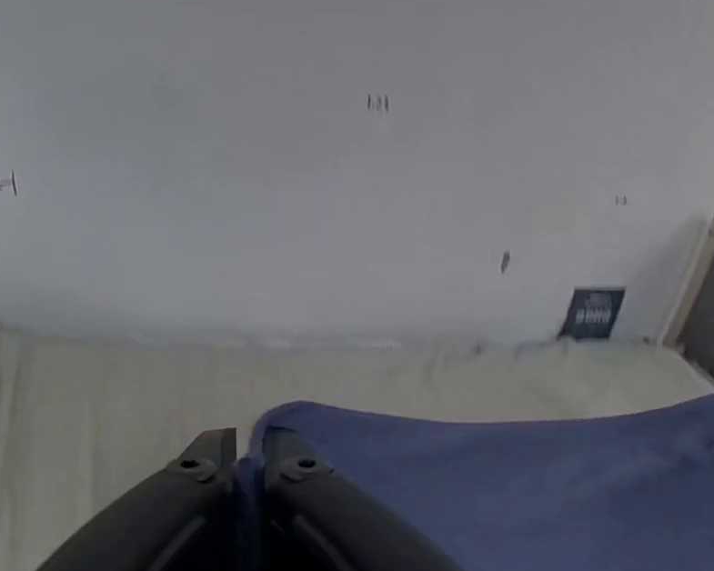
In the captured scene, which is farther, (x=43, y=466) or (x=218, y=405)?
(x=218, y=405)

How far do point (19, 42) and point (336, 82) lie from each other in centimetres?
52.9

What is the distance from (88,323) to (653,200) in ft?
4.129

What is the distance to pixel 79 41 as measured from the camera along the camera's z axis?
658 millimetres

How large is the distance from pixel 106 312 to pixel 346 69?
627 mm

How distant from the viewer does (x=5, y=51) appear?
0.629 metres

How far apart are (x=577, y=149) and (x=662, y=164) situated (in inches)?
10.73

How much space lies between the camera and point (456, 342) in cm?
107.1

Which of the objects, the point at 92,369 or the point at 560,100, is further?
the point at 560,100

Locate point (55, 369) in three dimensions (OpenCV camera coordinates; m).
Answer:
(-0.483, 0.153, 0.744)

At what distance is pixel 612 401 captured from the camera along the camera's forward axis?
0.978 m

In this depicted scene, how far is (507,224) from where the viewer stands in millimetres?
1024

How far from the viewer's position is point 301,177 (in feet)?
2.845

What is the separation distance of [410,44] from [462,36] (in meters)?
0.097

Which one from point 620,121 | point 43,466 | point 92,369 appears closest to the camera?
point 43,466

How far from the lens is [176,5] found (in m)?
0.673

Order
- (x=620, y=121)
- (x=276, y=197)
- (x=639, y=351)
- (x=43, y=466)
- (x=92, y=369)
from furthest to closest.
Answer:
1. (x=639, y=351)
2. (x=620, y=121)
3. (x=276, y=197)
4. (x=92, y=369)
5. (x=43, y=466)

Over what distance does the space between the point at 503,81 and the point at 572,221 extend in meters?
0.357

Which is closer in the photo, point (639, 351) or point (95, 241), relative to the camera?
point (95, 241)

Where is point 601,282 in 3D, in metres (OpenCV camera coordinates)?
(0.588, 0.008, 1.176)

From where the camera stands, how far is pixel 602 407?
0.956 meters

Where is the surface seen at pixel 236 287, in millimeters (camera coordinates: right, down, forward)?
(-220, 6, 942)

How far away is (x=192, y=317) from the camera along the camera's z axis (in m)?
0.953
